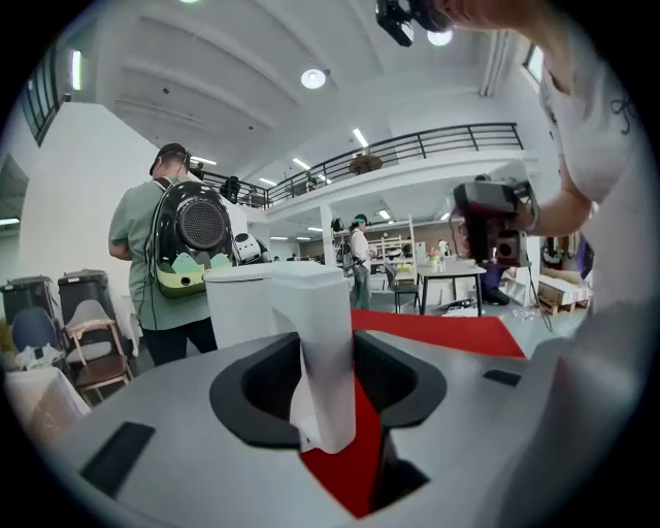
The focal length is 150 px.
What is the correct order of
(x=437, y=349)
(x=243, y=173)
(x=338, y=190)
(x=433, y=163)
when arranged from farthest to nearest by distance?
(x=243, y=173), (x=338, y=190), (x=433, y=163), (x=437, y=349)

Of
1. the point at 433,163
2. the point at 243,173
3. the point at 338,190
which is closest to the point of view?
the point at 433,163

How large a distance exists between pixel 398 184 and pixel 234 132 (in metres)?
4.724

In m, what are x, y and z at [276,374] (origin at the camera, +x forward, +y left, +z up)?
(0.072, 0.029, -0.062)

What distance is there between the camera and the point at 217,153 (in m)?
3.789

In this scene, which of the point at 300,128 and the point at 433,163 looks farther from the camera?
the point at 300,128

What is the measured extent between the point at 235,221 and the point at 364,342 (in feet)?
9.706

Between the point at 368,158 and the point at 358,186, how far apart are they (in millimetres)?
832

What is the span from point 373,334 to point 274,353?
0.199 feet

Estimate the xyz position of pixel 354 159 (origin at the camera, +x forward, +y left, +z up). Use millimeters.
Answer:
(3469, -614, 2596)

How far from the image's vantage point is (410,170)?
106.52 inches

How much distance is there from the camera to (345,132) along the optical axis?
375.8 cm

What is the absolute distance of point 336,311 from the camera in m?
0.089

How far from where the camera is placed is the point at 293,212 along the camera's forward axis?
4.129 meters

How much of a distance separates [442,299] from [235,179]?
533.3 cm

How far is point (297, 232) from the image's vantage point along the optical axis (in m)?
5.806

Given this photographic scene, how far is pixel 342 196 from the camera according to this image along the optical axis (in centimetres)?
346.0

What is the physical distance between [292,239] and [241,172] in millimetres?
3276

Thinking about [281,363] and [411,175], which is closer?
[281,363]

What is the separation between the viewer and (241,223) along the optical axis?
102.73 inches

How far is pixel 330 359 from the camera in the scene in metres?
0.088

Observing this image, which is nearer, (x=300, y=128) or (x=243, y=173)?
(x=300, y=128)

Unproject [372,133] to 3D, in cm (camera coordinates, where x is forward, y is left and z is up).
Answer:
(377.1, -128.1, 385.1)
